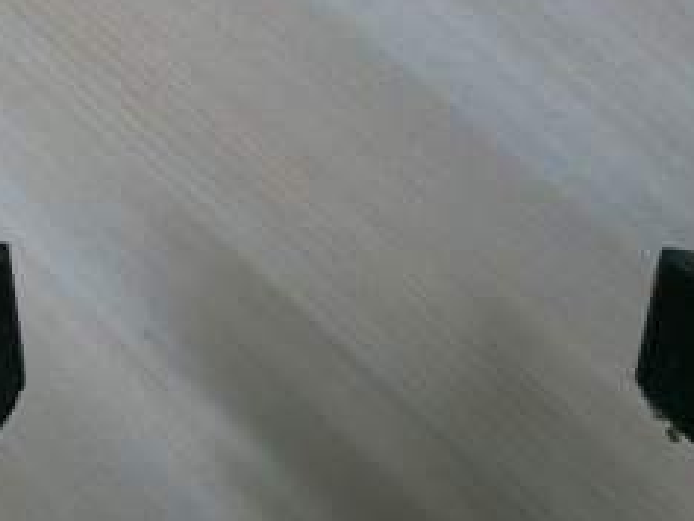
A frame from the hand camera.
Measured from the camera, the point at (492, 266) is 129 mm away.
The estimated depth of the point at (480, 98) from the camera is 131 mm.
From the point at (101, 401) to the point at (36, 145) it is 57 mm.
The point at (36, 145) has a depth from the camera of 132 mm.
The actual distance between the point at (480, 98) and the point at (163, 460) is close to 97 mm.
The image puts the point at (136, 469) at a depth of 128 mm.
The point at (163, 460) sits 128 mm from the camera.
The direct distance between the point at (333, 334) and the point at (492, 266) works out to 34 mm.
